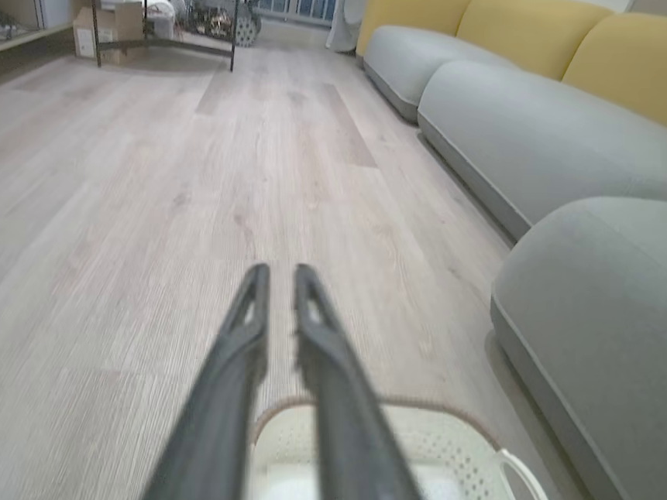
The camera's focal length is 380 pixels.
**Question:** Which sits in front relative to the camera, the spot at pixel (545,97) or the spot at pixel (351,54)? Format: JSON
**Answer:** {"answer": "spot at pixel (545,97)"}

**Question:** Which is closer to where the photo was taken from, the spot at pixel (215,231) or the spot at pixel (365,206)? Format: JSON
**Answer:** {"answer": "spot at pixel (215,231)"}

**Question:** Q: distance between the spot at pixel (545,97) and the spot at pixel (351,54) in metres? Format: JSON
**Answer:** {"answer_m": 2.425}

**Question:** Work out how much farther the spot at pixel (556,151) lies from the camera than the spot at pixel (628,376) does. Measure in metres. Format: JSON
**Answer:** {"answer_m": 0.497}

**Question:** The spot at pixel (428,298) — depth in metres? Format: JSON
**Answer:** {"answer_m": 0.878}

